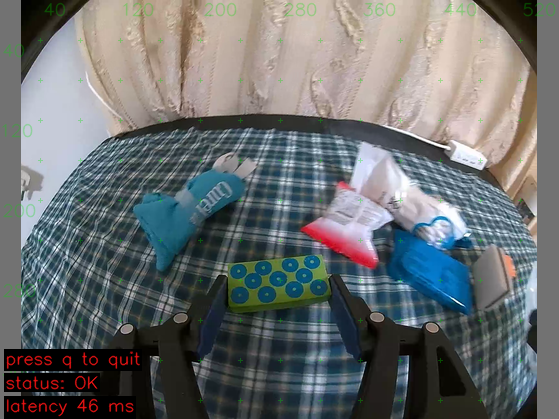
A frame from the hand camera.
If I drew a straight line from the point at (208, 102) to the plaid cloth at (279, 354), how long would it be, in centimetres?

They're about 42.7 cm apart.

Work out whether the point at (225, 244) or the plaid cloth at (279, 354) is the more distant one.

Farther: the point at (225, 244)

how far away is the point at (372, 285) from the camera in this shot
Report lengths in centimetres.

Looks like 14.3 cm.

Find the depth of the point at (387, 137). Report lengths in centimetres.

It's roughly 32.7 cm from the lens.

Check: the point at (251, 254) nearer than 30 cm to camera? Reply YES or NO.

YES

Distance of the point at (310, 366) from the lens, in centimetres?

The camera is 10.4 cm from the point at (310, 366).

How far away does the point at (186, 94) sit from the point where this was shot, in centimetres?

Maybe 30.1 cm.

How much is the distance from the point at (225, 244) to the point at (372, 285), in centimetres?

It comes to 12.6 cm.

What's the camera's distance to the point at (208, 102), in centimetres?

That's 32.7 cm.

